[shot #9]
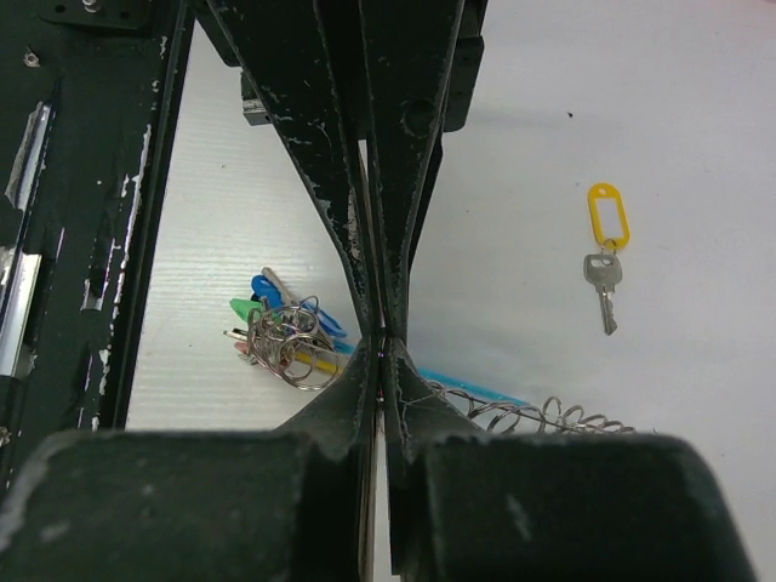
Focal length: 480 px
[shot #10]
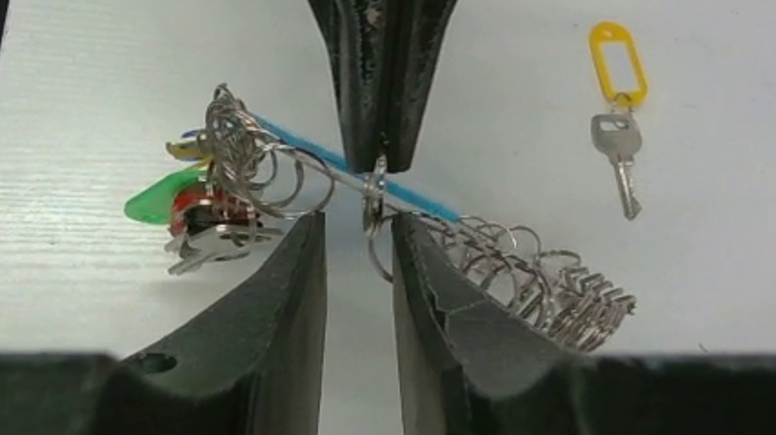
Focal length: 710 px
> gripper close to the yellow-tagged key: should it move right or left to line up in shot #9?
Right.
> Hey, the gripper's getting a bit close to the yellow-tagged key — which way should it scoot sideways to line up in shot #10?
Right.
